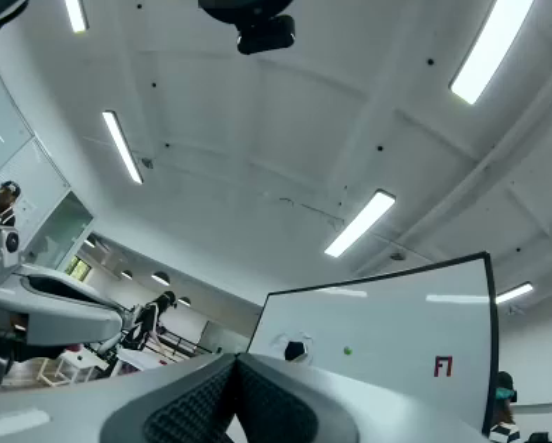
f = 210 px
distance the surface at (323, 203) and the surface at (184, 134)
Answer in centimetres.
Around 247 cm, point to point.

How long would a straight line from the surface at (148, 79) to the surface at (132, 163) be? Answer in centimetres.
Roughly 123 cm.

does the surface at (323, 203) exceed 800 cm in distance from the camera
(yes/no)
no

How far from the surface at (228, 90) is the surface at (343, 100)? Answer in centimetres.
About 137 cm apart.

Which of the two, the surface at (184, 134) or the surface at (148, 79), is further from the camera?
The surface at (184, 134) is deeper.

